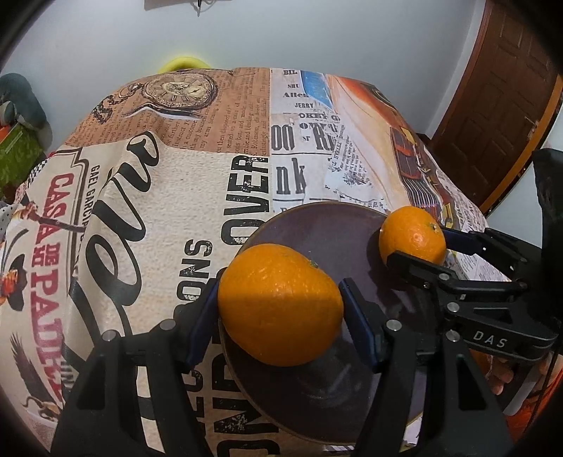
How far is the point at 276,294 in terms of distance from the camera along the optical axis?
90 mm

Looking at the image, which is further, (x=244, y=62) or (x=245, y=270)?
(x=244, y=62)

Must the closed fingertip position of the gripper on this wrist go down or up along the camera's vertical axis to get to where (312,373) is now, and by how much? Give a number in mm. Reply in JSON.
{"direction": "down", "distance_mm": 60}

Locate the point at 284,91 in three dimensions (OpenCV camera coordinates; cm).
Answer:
(0.5, -24.1, 33.3)

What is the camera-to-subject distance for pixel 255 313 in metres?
0.088

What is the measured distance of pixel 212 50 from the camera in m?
0.749

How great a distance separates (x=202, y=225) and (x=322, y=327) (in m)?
0.132

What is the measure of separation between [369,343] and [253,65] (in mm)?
1217

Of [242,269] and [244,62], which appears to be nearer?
[242,269]

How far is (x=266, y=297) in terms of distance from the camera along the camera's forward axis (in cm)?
8.9

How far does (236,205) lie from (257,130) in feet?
0.438

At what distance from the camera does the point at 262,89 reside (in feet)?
1.083

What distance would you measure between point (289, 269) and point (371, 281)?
0.326 ft

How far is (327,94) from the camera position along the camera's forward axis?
0.332 metres

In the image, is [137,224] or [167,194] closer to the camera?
[137,224]

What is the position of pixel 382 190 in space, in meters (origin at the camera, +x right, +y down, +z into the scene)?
(0.118, -0.043, 0.232)

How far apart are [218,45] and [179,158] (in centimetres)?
97.1

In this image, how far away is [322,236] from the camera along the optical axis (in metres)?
0.174

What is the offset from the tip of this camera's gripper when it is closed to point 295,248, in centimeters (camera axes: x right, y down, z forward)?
(1.0, -1.8, 3.2)

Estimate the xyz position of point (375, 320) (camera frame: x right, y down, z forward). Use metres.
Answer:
(0.038, 0.038, 0.075)

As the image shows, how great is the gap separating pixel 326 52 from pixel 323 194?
1184 millimetres

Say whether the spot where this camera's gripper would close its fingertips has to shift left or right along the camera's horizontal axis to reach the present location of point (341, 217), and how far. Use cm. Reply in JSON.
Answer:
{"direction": "right", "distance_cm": 5.3}

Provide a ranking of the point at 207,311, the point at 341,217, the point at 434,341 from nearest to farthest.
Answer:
1. the point at 434,341
2. the point at 207,311
3. the point at 341,217

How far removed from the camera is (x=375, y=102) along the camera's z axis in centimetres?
35.0

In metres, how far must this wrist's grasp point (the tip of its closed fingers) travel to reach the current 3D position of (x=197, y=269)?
0.067

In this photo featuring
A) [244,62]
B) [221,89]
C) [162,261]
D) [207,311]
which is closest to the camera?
[207,311]

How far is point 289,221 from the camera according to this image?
17.1 centimetres
